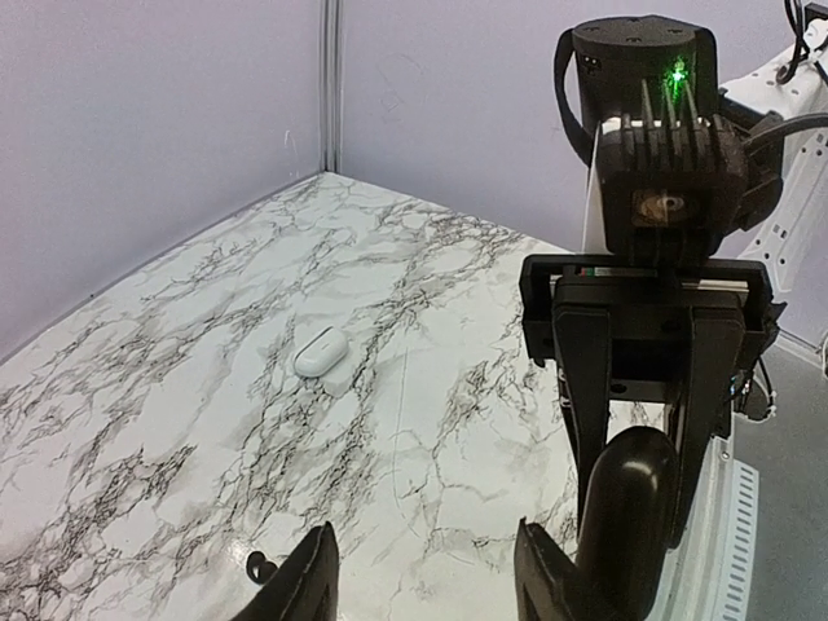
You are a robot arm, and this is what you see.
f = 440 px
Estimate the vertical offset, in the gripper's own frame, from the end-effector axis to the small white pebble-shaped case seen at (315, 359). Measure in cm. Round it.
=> 12 down
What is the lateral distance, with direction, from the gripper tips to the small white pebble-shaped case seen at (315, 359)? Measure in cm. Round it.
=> 11 to the left
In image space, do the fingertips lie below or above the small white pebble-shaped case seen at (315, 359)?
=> below
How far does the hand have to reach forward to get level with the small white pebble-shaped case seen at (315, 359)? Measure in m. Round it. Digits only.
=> 0.30
